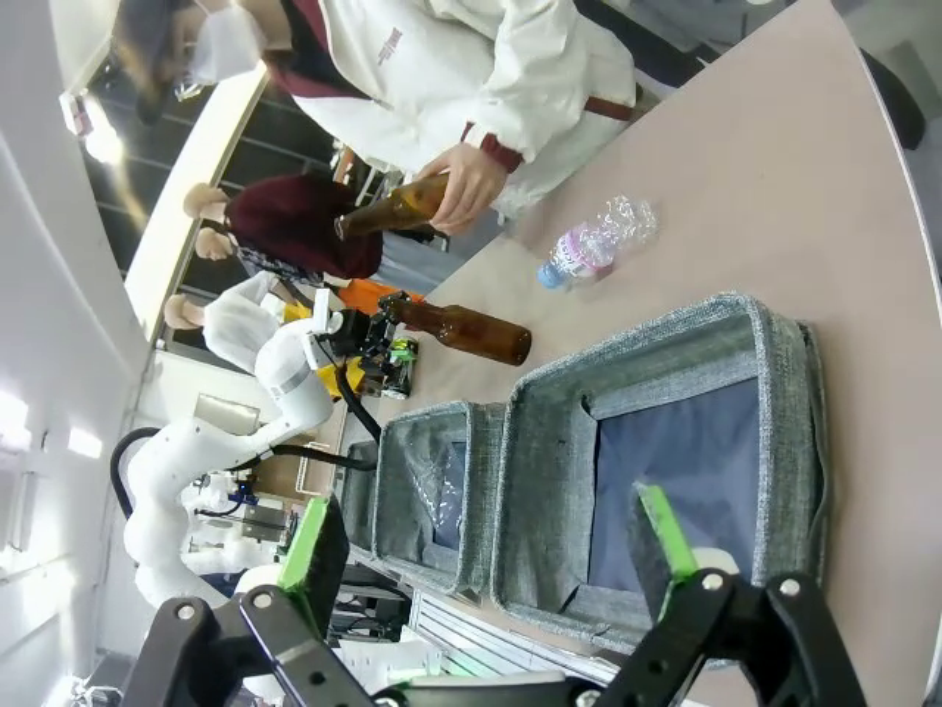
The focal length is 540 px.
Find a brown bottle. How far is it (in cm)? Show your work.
Position in the image: (465, 330)
Opposite edges: (450, 347), (463, 306)
Size in pixels = √((463 - 450)² + (347 - 306)²) = 43 px
Actual size ≈ 5.4 cm
Distance from the camera = focal length × actual size / size in pixels = 540 × 5.4 / 43 = 67.8 cm
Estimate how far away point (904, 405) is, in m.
0.25
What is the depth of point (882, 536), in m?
0.24
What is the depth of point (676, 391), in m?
0.43
